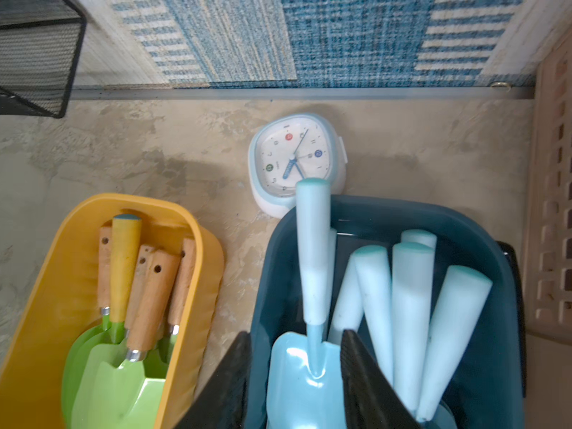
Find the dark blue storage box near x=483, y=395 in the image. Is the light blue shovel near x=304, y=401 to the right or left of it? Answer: left
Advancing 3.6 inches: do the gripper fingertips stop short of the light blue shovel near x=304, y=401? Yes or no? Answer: no
